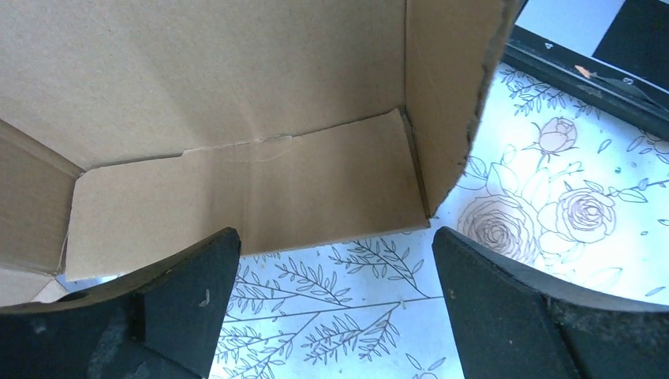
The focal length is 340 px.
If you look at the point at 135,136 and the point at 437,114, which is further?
the point at 135,136

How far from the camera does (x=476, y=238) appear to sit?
16.4 centimetres

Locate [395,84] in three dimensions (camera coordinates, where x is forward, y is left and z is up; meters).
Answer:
(0.150, -0.025, 0.048)

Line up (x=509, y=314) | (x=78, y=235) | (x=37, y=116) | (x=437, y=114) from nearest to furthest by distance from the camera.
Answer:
1. (x=509, y=314)
2. (x=437, y=114)
3. (x=37, y=116)
4. (x=78, y=235)

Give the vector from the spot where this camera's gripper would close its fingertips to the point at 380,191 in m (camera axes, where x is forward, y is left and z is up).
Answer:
(0.007, -0.020, 0.019)

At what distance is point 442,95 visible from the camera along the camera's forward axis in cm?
10.5

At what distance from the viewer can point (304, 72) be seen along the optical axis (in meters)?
0.140

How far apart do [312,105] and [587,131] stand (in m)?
0.133

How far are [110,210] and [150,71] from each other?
8.3 cm

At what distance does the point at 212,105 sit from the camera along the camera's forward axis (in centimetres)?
15.1

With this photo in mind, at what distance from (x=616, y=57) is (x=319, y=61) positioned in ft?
0.423

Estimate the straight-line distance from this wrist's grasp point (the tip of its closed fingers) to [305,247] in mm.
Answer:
20

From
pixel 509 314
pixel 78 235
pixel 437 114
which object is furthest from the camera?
pixel 78 235

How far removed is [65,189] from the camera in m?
0.174

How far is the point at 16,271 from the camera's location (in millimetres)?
155

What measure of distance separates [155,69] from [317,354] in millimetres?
145

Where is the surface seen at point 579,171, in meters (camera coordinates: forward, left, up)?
(0.162, -0.116, 0.010)

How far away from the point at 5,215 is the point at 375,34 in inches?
6.87

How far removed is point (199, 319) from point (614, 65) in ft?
0.633

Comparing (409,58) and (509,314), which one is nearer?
(509,314)

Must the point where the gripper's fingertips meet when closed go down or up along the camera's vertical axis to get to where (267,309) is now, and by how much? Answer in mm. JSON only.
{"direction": "down", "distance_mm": 41}

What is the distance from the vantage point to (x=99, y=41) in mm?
118

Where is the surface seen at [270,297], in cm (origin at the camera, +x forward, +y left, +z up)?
(17.3, 3.4, -5.3)

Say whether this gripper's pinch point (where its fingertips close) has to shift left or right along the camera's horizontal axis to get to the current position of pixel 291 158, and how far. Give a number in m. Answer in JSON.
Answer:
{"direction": "left", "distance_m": 0.022}

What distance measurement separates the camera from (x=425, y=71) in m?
0.116

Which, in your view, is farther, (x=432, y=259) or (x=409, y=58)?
(x=432, y=259)

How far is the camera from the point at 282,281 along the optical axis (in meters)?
0.174
